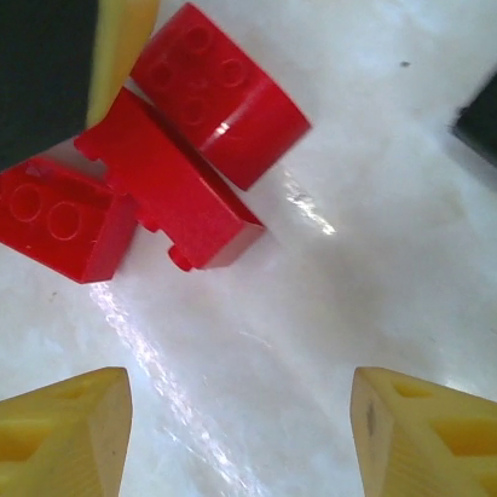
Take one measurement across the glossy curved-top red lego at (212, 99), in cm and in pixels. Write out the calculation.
Physical size ≈ 3.0 cm
Opposite edges: (181, 131), (252, 61)
Apparent size = √((252 - 181)² + (131 - 61)²) = 100 px
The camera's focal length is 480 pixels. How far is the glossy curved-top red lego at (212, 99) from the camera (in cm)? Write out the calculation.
Depth = focal length × physical size / apparent size = 480 × 3.0 / 100 = 14.4 cm
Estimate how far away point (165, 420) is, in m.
0.164
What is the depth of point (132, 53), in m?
0.108
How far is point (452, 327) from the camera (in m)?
0.144
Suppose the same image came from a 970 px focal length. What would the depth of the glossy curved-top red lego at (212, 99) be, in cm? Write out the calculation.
Depth = focal length × physical size / apparent size = 970 × 3.0 / 100 = 29.1 cm
